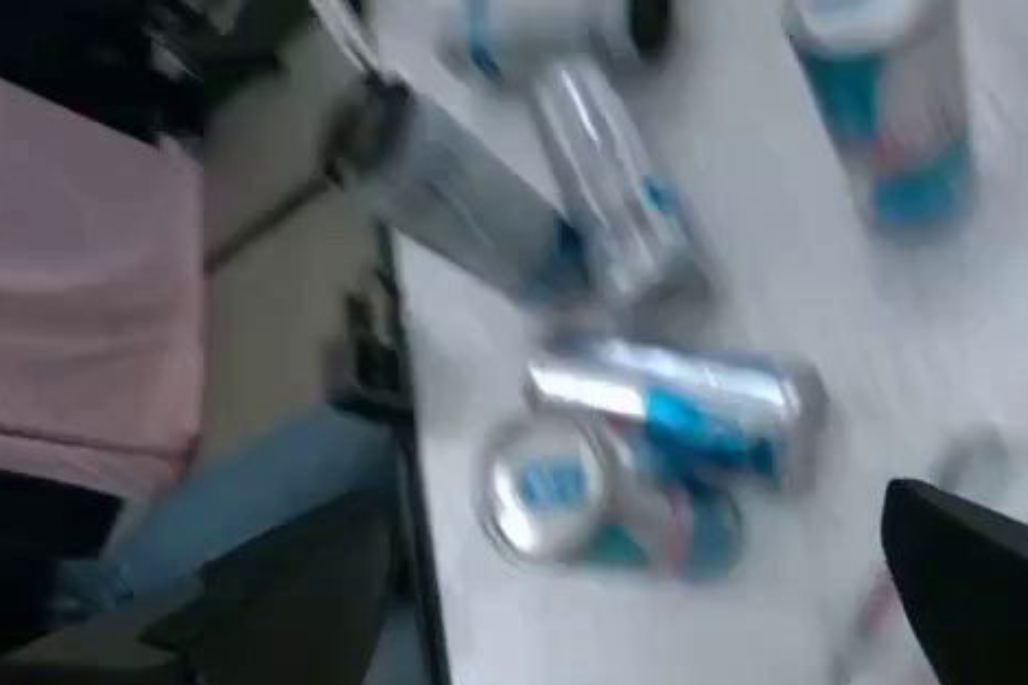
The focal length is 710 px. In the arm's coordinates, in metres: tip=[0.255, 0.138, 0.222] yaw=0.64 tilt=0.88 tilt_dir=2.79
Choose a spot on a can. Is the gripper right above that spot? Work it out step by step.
Can: at (878, 47)
Going straight down, the gripper lands at: (917, 589)
Error right in the image ≈ 0.033 m (as if seen from straight overhead; perspective puts the point's pixel left of the landing spot)
Error up in the image ≈ 0.154 m
Image right, in the arm's axes = (cos(yaw), sin(yaw)) = (cos(0.64), sin(0.64)) = (0.802, 0.597)
Image up, in the arm's axes = (-sin(yaw), cos(yaw)) = (-0.597, 0.802)
Move = error right * image right + error up * image up = 0.033 * (0.802, 0.597) + 0.154 * (-0.597, 0.802) = (-0.065, 0.143) m
Target = tip + move = (0.255, 0.138) + (-0.065, 0.143) = (0.190, 0.281) m
Length of the move = sqrt((-0.065)^2 + 0.143^2) = 0.157 m
Lined up (within 0.02 m)? 0.157 >= 0.02, so no
